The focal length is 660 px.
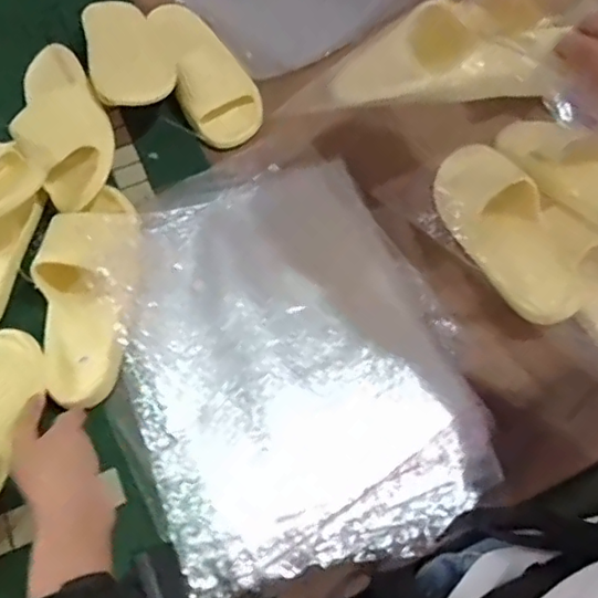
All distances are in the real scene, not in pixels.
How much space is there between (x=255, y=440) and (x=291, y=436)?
37 mm

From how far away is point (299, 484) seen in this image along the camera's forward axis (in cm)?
66.5

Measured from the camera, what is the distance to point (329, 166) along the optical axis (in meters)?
0.82

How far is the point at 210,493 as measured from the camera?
644 millimetres

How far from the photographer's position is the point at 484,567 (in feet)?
1.38

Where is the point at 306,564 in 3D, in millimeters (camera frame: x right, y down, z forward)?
(7, 257, 641)

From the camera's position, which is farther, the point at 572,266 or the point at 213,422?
the point at 572,266

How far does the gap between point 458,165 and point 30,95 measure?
0.52m

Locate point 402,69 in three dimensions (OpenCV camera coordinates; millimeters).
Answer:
(89, -200, 580)

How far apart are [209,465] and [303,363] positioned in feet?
0.49

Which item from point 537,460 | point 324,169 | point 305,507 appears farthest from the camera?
point 324,169

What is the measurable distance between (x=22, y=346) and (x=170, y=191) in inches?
10.10

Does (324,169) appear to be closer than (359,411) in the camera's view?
No

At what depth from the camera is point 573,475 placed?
73.2 centimetres

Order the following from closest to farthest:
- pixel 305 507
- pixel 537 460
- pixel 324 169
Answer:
1. pixel 305 507
2. pixel 537 460
3. pixel 324 169

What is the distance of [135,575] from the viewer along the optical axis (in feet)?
1.35

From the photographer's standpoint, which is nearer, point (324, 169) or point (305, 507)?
point (305, 507)

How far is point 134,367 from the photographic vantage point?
67.2 centimetres

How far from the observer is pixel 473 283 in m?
0.77

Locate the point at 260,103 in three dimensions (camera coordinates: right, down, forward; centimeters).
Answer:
(-5.1, -25.3, 85.3)

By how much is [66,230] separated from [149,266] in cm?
9.8

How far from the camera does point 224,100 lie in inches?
32.47

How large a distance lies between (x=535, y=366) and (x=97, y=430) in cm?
47.9
